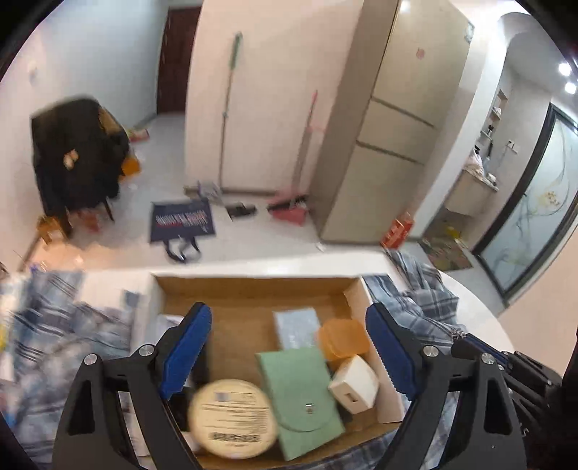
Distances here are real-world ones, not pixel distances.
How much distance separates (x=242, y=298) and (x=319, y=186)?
1.348 meters

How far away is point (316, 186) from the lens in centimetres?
151.5

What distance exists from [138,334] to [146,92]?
3927 millimetres

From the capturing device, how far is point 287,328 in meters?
0.214

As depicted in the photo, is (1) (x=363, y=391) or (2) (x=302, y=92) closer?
(1) (x=363, y=391)

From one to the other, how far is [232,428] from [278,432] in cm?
3.4

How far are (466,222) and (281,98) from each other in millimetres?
2370

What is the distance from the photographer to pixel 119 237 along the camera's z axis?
3.645 feet

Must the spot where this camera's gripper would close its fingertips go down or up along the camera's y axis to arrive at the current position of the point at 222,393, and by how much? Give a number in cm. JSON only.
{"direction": "down", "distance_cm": 7.8}

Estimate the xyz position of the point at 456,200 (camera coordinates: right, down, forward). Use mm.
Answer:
(1407, -370, 1450)

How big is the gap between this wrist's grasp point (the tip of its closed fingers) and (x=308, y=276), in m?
0.111

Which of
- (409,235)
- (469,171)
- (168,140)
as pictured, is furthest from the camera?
(168,140)

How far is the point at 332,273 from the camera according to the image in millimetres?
318

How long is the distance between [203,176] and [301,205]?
75.4 centimetres

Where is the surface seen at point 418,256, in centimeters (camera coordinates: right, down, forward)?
(109.5, 10.1, 164.3)

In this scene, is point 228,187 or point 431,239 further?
point 431,239

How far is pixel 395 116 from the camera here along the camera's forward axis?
0.884 m

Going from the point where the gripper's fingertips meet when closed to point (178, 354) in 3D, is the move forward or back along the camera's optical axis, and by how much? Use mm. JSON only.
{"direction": "back", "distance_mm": 59}

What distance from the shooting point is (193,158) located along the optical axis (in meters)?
1.363

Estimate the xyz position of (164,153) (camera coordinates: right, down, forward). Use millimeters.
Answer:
(-1324, -963, 1951)

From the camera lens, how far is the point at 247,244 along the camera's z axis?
52.03 inches

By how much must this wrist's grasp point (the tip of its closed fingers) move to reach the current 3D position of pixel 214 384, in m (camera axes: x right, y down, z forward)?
(-0.057, 0.072, 0.007)

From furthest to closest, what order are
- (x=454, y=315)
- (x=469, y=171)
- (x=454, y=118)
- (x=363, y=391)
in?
(x=469, y=171) > (x=454, y=118) > (x=454, y=315) > (x=363, y=391)

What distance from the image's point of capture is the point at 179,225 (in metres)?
1.298

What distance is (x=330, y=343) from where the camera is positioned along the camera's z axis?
0.198 metres

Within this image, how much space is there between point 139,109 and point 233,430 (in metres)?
3.786

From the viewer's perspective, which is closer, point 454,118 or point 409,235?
point 454,118
